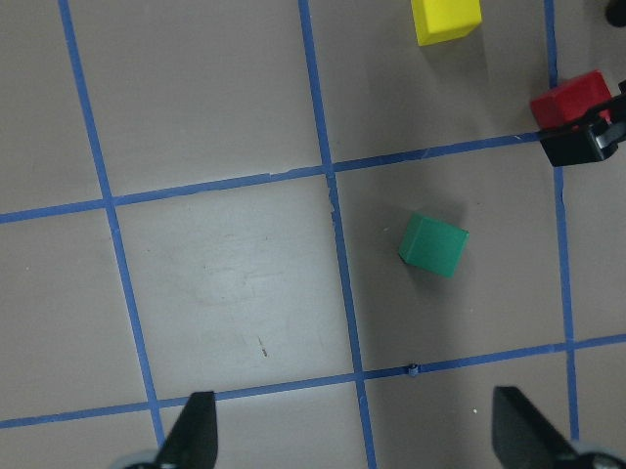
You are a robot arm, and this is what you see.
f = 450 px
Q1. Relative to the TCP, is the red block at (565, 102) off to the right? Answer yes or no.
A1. Yes

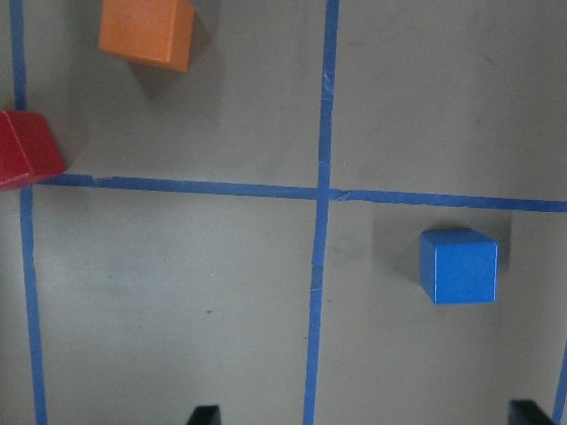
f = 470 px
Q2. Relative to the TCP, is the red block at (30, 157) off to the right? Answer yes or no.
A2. No

